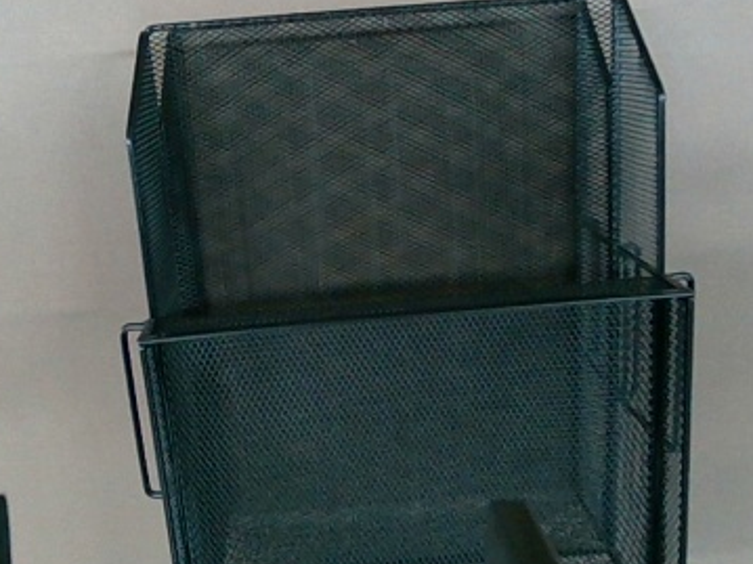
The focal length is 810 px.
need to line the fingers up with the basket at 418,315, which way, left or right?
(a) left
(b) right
(b)

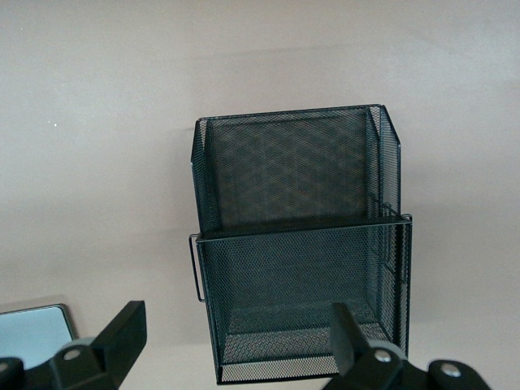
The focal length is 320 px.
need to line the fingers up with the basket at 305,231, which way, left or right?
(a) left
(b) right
(b)

